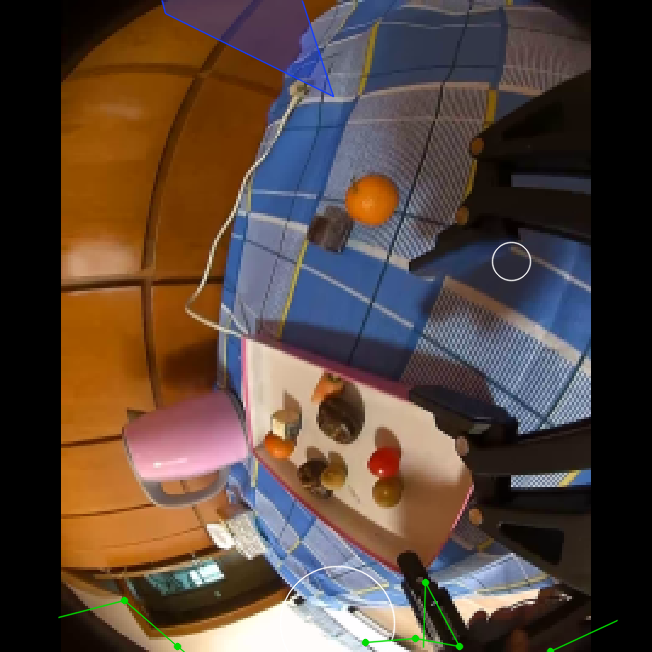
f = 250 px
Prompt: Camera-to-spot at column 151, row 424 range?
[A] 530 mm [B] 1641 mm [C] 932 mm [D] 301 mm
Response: [D] 301 mm

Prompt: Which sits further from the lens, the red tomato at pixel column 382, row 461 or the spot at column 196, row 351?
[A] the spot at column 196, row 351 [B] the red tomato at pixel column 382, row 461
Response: [A] the spot at column 196, row 351

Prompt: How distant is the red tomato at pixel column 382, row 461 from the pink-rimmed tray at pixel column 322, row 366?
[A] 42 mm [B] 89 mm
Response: [B] 89 mm

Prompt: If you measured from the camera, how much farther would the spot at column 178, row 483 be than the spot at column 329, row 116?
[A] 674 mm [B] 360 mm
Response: [B] 360 mm

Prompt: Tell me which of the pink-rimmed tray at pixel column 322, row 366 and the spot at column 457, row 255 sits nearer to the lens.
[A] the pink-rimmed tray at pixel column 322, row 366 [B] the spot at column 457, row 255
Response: [B] the spot at column 457, row 255

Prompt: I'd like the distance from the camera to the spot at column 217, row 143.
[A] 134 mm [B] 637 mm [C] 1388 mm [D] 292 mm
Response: [D] 292 mm

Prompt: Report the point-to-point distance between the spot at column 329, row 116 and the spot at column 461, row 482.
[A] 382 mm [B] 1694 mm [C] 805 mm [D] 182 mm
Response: [A] 382 mm

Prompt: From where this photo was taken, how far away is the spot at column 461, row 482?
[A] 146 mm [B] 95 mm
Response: [A] 146 mm

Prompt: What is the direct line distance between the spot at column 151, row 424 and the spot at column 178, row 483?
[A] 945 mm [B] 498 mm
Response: [B] 498 mm

